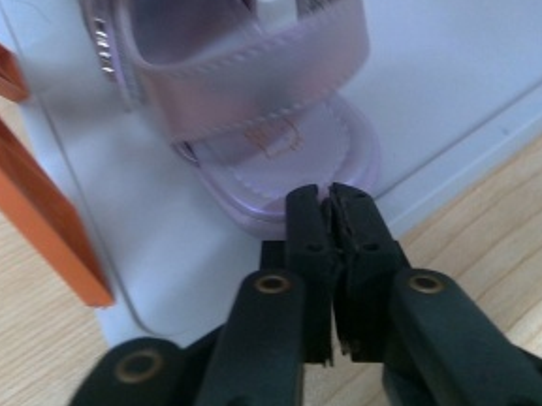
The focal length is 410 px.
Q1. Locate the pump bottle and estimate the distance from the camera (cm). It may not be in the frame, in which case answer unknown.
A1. unknown

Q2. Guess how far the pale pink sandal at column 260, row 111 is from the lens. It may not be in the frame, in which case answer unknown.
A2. 9.7cm.

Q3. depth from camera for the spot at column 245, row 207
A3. 10.0cm.

